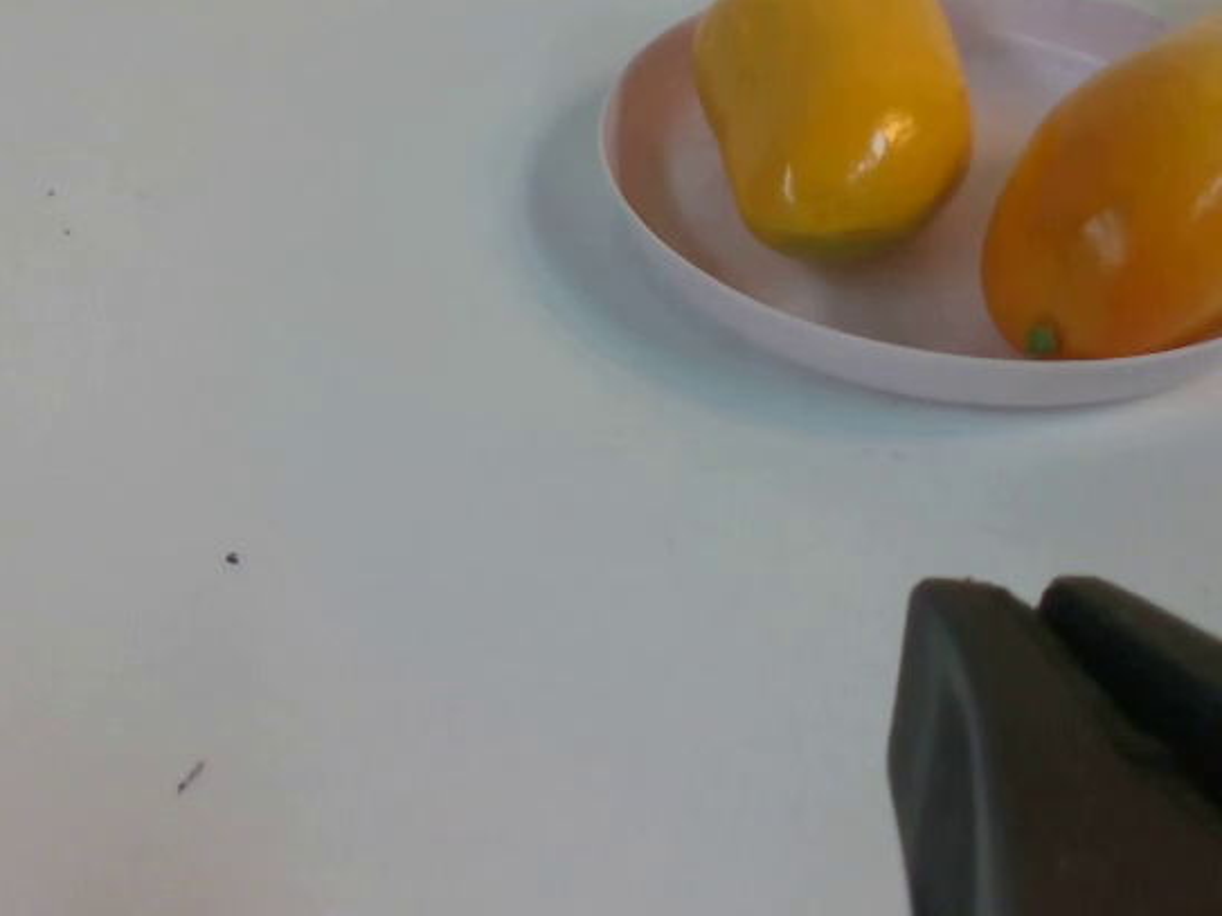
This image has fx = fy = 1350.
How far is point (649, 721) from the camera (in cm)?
25.0
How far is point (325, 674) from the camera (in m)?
0.262
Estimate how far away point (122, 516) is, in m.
0.294
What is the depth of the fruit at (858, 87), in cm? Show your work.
True span ≈ 5.7 cm
Edge pixels: (716, 137), (956, 53)
Span in the image = √((956 − 716)² + (137 − 53)²) = 254 px
Distance from the camera = focal length × true span ÷ span in the image = 1350 × 5.7 ÷ 254 = 30.3 cm
